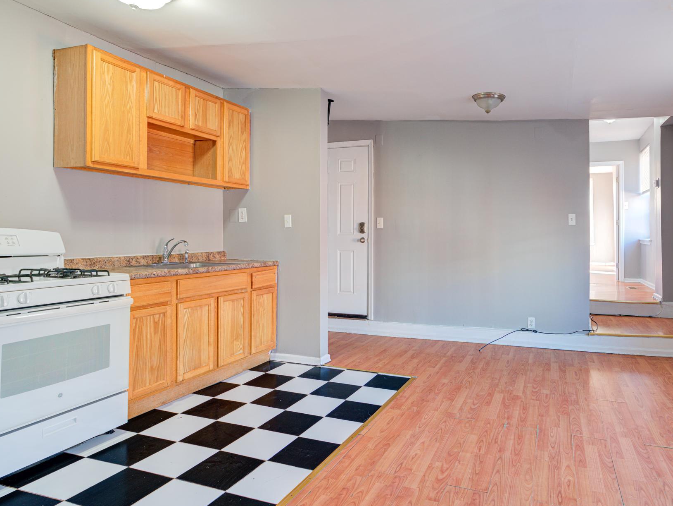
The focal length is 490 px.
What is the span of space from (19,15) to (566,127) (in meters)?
4.39

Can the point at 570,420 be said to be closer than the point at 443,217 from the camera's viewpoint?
Yes

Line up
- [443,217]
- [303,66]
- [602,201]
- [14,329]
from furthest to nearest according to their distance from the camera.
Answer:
[602,201], [443,217], [303,66], [14,329]

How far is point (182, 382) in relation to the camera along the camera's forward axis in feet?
10.2

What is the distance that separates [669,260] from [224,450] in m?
5.16

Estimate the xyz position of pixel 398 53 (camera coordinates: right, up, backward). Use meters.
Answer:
(0.39, 1.26, -3.07)

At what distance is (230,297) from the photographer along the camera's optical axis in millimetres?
3443

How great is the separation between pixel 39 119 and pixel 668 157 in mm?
5862

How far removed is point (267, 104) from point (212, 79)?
0.45 m

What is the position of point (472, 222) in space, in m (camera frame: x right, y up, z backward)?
(1.37, 0.31, -4.90)

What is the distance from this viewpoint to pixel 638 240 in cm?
759

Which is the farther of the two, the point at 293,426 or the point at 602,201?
the point at 602,201

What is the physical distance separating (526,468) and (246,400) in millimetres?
1648

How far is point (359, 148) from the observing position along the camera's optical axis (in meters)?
5.20

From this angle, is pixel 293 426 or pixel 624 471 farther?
pixel 293 426

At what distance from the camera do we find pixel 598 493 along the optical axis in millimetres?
2044

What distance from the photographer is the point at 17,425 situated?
2075 millimetres

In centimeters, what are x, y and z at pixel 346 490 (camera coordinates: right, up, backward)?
(4, -97, -207)

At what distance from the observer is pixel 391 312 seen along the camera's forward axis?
5.18 metres

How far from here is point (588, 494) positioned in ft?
6.68

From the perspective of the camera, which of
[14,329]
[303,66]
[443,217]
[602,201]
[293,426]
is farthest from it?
[602,201]

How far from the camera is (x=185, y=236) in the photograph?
3.78 m

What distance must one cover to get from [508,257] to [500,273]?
174 mm
